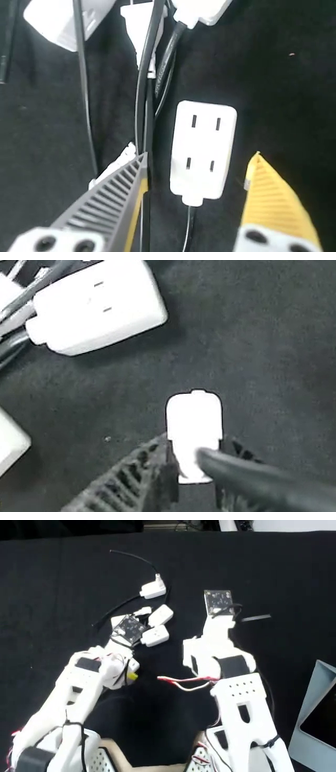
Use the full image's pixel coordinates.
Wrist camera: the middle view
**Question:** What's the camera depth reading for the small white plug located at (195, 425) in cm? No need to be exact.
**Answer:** 13 cm.

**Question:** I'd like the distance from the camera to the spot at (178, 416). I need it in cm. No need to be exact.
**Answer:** 13 cm.

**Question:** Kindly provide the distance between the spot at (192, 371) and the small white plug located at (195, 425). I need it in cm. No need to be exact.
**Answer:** 8 cm.

